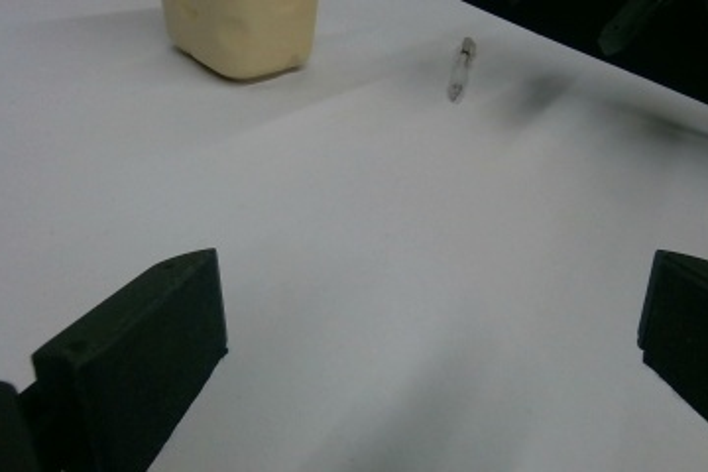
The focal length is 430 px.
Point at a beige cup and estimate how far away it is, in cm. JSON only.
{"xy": [246, 36], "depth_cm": 26.3}
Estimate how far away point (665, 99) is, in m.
0.482
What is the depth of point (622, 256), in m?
0.249
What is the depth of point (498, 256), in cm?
22.4
